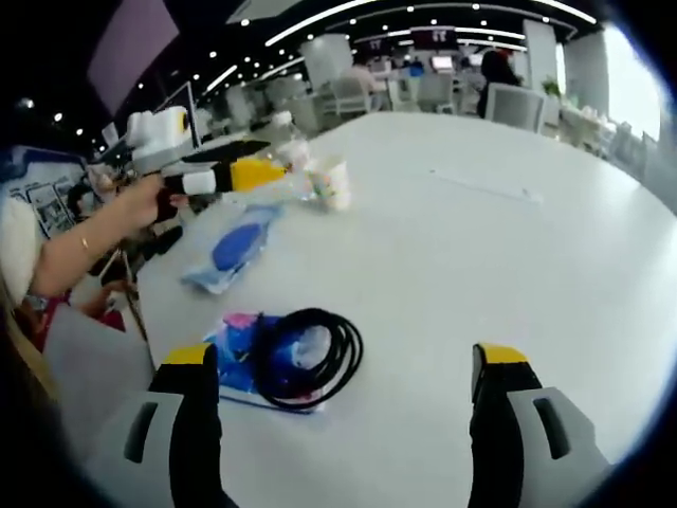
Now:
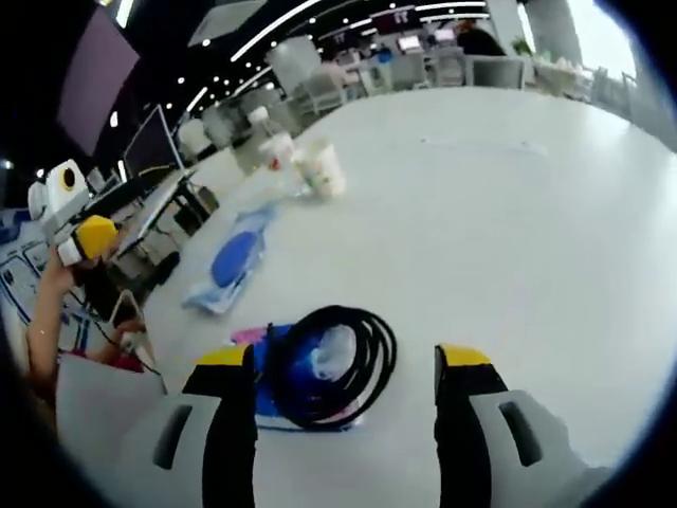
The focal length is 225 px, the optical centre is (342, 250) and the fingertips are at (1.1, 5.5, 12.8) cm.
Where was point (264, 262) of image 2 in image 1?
[264, 256]
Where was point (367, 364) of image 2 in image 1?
[336, 360]
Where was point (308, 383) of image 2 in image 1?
[285, 369]
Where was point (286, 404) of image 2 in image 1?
[263, 385]
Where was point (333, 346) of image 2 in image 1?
[312, 342]
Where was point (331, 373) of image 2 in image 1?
[306, 363]
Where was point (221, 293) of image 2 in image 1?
[220, 276]
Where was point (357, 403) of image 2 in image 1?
[322, 391]
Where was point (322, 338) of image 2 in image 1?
[302, 333]
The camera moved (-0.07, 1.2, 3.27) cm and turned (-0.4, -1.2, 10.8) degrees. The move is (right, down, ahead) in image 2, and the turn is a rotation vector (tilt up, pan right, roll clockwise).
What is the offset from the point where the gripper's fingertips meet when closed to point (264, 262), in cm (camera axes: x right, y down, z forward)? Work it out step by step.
In image 1: (264, 256)
Lens distortion: small
With the camera's turn undone = (264, 256) rotated by (0.4, 1.2, -10.8) degrees = (272, 268)
Parallax in x = 272 - 264 = 8 px, too small to triangulate
Depth ~ 29.7 cm
Right of the camera ~ -10.7 cm
Down from the camera ~ 1.7 cm
From the fingertips = (right, down, depth) - fingertips = (-10.7, 1.7, 29.7) - (1.1, 5.5, 12.8) = (-11.8, -3.8, 16.9) cm
If I closed now, would that point be between the fingertips? no
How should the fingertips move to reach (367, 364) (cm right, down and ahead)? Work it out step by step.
In image 1: (336, 360)
Lens distortion: small
With the camera's turn undone = (336, 360) rotated by (0.4, 1.2, -10.8) degrees = (361, 357)
Parallax in y = 357 - 364 = -7 px, too small to triangulate
Depth ~ 12.9 cm
Right of the camera ~ 1.6 cm
Down from the camera ~ 7.2 cm
From the fingertips = (right, down, depth) - fingertips = (1.6, 7.2, 12.9) - (1.1, 5.5, 12.8) = (0.5, 1.7, 0.1) cm
If I closed now, would that point be between the fingertips? maybe
